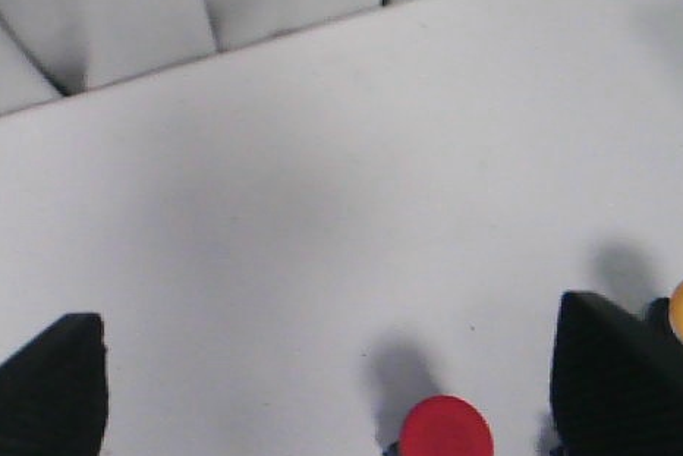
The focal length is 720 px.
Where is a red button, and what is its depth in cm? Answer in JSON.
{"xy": [446, 443], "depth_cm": 27.5}
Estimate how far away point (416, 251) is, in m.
0.423
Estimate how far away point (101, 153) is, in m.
0.454
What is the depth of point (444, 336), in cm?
39.8
